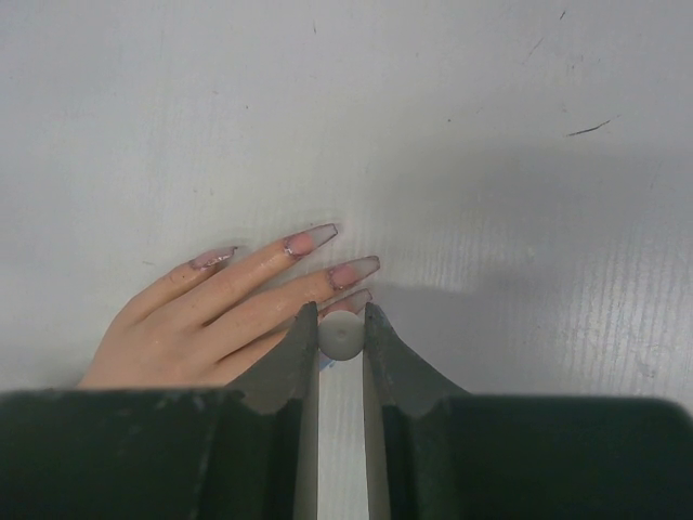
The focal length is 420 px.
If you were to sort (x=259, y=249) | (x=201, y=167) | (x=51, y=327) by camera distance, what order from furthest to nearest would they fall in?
(x=51, y=327), (x=201, y=167), (x=259, y=249)

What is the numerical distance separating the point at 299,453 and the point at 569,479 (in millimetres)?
46

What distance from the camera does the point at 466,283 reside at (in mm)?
175

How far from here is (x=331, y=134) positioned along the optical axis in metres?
0.201

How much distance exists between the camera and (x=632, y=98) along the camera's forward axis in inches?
5.95

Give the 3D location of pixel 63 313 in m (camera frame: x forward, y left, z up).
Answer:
(0.284, 0.193, -0.033)

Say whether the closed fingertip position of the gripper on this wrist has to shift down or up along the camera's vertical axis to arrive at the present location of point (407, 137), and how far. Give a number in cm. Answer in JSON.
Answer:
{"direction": "up", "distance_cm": 7.4}

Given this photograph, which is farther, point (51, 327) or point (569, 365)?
point (51, 327)

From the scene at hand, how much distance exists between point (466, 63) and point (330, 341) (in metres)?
0.130

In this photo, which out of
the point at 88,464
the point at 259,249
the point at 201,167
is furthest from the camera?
the point at 201,167

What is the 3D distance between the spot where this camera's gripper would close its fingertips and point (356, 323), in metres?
0.024

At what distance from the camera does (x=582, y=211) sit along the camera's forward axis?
158mm

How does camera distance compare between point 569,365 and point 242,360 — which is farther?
point 242,360

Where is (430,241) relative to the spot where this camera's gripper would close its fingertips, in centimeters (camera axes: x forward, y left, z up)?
(3.2, -3.7, 2.8)

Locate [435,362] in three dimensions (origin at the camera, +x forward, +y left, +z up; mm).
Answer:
(180, -38, -41)

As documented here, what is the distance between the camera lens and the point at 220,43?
0.229m

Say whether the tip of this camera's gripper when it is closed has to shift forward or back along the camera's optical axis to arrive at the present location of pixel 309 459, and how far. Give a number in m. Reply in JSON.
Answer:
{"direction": "back", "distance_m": 0.066}

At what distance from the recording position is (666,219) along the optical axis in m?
0.147

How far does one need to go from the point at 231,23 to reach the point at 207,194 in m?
0.093

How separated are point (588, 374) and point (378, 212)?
0.105 m

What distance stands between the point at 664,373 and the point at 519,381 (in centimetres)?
4.8

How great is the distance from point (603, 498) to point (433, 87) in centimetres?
17.9

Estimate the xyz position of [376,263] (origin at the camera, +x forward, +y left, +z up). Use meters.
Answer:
(0.190, -0.013, 0.001)

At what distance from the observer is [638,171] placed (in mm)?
150

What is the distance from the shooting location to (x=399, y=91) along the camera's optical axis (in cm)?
18.7

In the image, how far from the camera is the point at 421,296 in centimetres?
18.3

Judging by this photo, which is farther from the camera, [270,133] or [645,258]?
[270,133]
